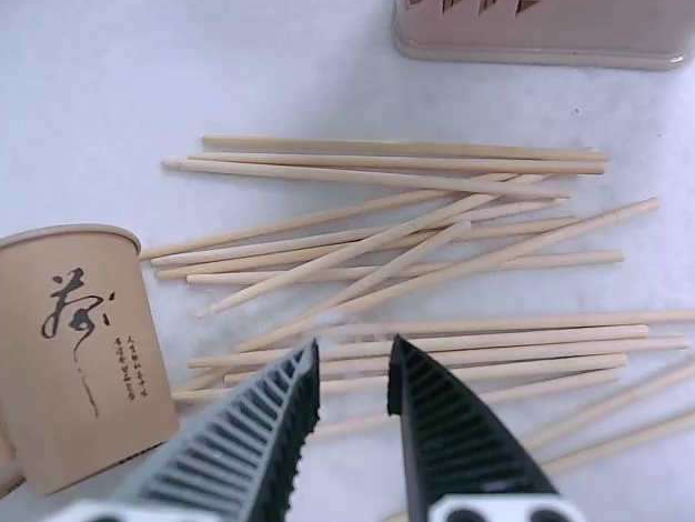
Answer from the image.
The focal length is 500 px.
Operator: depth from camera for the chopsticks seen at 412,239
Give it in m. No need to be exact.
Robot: 0.23 m.
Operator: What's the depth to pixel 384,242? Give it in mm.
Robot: 233 mm.
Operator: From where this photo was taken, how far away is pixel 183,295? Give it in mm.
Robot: 243 mm.
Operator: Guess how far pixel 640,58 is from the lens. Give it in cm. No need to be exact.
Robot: 23 cm.
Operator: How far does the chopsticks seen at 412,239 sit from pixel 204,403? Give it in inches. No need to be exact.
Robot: 5 in.
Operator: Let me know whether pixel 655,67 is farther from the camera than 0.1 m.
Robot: Yes.
